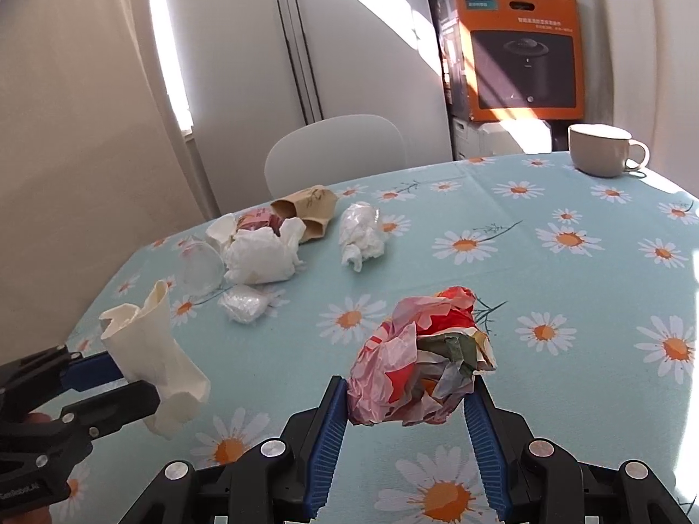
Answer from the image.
(1) If a fog effect that thickens with distance were added to this image, which of the cream mug or the red-and-pink wrapper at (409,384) would look more washed out?
Solution: The cream mug
(2) If the red-and-pink wrapper should be pushed toward the cream mug, do the fingers go on its right or left side in the camera image?
Solution: Left
(3) Would the cream mug take up more of the picture if it were relocated to the red-and-pink wrapper's position?
Solution: Yes
(4) Which side of the cream mug is the red-and-pink wrapper not on, left or right?
Solution: Right
